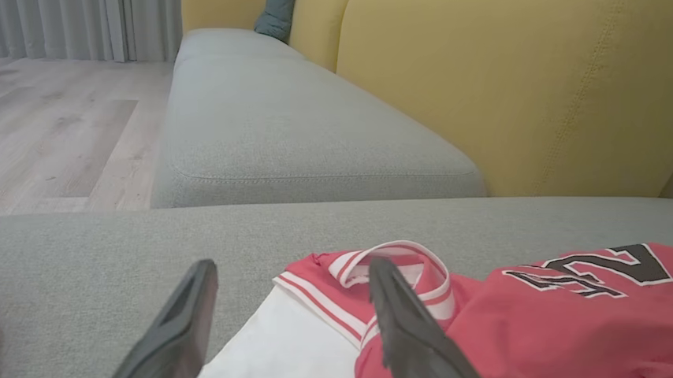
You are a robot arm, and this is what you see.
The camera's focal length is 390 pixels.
Pixel (351,153): less than 1 m from camera? Yes or no?
yes

i need the depth for pixel (243,362)
(in metres) Leave out the unit.
0.204

What is the Euclidean distance between pixel (510,348) and pixel (243,362)? (in metres) Leave out the unit.
0.138

As seen in the photo, which lies farther from the camera: pixel (319,42) or pixel (0,267)?
pixel (319,42)

Do you think pixel (4,58) or pixel (510,348) is closer to the camera?
pixel (510,348)

